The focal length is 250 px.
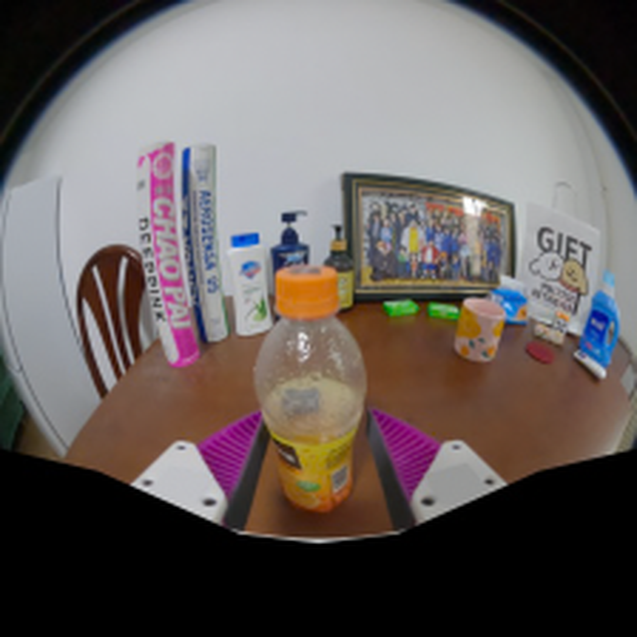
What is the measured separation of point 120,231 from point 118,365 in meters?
0.460

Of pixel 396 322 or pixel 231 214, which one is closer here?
pixel 396 322

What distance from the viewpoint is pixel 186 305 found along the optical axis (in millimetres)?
378

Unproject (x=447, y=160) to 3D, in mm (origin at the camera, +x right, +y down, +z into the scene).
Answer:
(414, -507, 601)

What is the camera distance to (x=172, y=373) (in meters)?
0.377

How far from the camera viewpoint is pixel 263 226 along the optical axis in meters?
0.666

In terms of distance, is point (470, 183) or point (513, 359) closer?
point (513, 359)

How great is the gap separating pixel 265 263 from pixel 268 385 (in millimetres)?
396

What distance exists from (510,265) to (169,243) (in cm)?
95.1

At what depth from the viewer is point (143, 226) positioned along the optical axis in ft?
0.953

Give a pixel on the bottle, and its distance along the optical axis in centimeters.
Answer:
[311,408], 11.7 centimeters

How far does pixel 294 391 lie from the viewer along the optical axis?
11.6cm

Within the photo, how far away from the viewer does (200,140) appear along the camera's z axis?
0.539 metres

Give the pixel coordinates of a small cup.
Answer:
[479, 331]

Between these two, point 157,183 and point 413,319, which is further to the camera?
point 413,319

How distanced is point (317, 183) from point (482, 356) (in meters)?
0.597

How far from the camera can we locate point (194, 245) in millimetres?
394

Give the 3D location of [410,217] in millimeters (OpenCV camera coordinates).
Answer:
(253, -278, 622)

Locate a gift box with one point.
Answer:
[561,271]

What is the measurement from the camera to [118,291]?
559 millimetres
